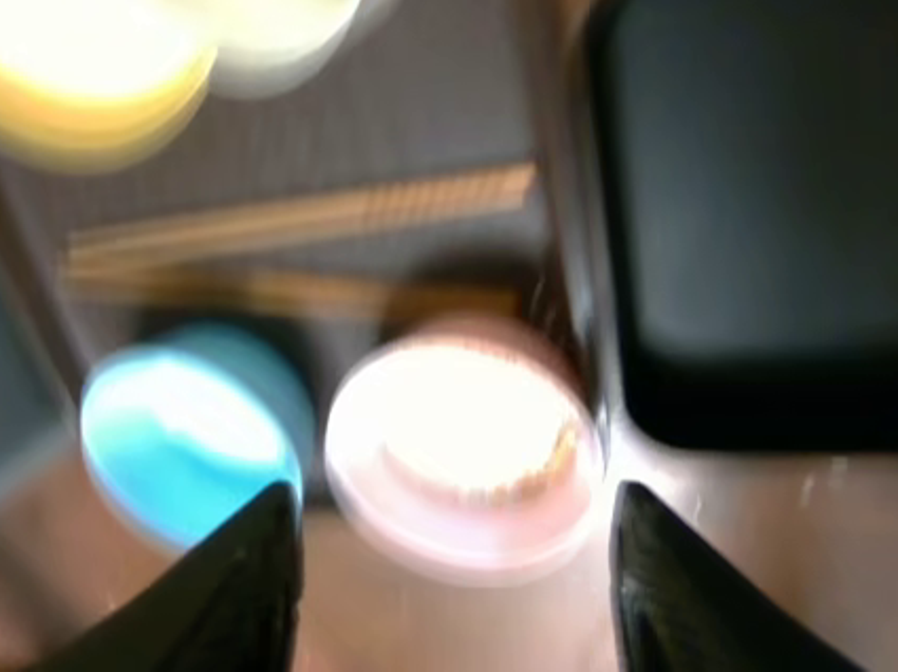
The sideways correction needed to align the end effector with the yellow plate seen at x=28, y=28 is 186 mm left.
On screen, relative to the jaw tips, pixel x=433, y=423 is higher.
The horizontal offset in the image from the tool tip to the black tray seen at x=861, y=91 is 142 mm right.
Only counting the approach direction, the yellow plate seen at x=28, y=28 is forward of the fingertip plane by 246 mm.
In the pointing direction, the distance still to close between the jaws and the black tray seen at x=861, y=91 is 173 mm.
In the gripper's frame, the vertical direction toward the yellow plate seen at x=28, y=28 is up.
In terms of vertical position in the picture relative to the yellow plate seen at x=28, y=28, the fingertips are further down.
